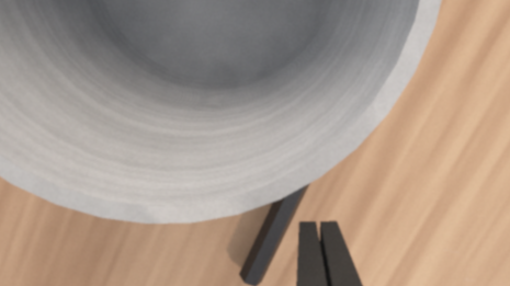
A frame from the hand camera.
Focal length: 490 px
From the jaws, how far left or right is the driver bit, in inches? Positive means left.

0.5

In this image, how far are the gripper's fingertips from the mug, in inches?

3.4

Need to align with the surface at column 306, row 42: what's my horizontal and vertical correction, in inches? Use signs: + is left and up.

(0.0, 1.9)

